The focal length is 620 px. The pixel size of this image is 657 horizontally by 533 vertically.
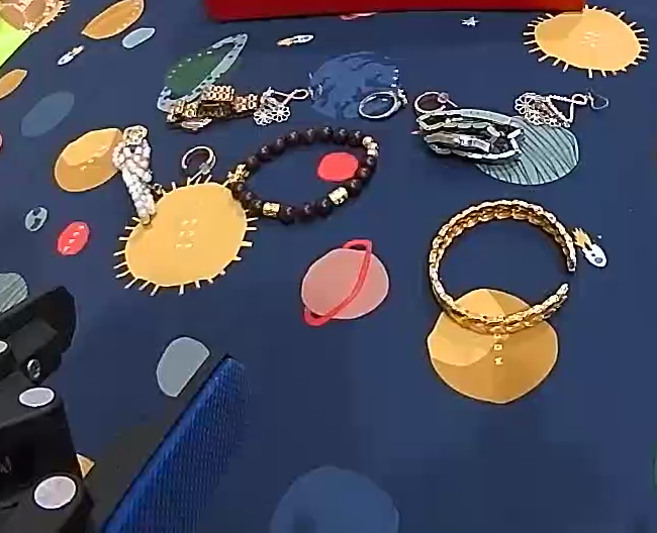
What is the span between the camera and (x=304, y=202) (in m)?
0.281

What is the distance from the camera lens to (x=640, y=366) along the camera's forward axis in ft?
0.656

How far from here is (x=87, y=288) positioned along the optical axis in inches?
10.89

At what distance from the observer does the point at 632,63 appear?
0.292 metres

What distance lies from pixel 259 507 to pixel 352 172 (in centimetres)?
15.4

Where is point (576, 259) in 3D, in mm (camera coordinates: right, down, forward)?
(96, -2, 232)

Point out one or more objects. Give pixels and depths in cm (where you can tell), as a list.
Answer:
- gold chain (210,105)
- silver chain (467,132)
- pearl bracelet (136,171)
- gold cuff (500,263): 24.0 cm
- dark bead bracelet (306,174)

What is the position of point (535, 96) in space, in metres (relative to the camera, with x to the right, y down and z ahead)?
(0.100, -0.084, 0.289)

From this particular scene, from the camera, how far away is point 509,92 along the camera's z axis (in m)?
0.296

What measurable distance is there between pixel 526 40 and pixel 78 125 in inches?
10.55

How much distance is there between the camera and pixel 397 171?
0.281 m

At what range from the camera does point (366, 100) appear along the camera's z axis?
1.028 feet

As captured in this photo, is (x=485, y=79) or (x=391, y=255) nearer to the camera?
(x=391, y=255)

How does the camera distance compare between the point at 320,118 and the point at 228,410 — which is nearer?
the point at 228,410

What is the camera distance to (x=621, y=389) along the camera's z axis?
19.7cm

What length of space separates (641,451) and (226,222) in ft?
0.639

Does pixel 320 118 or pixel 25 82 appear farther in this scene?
pixel 25 82

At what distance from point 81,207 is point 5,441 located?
0.231 m
